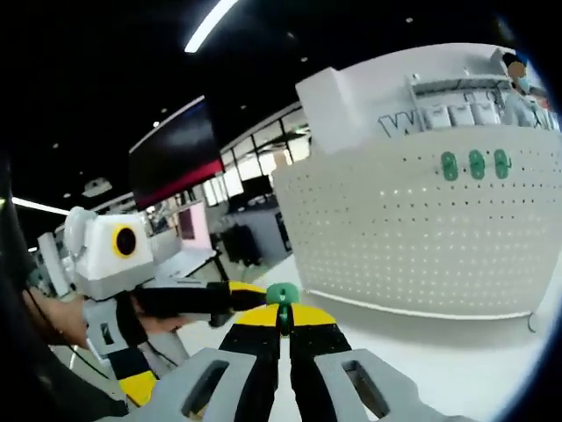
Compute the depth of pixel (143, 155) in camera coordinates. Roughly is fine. 67 cm.
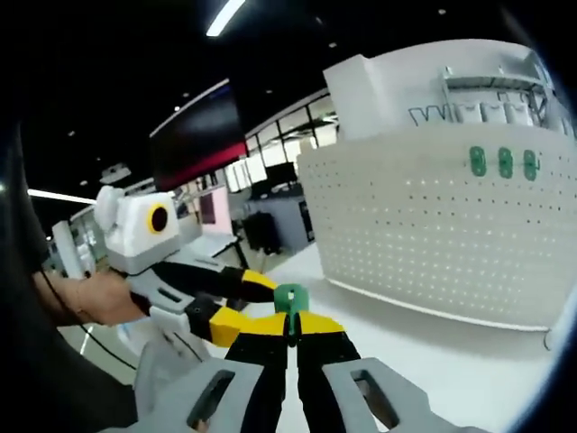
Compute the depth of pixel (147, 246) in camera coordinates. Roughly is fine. 13 cm.
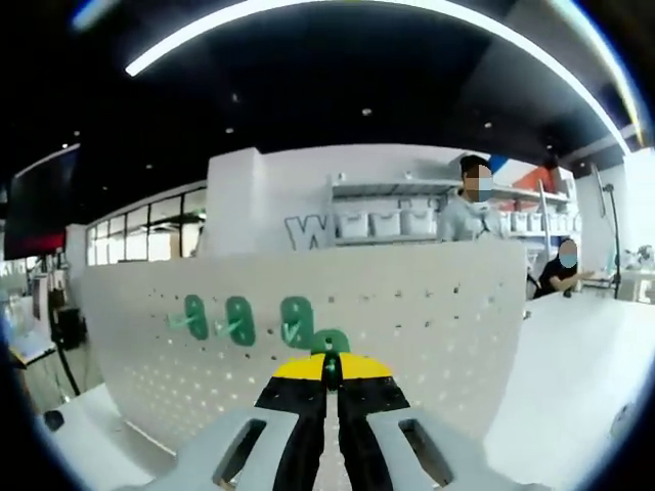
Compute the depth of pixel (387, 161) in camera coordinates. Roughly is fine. 260 cm.
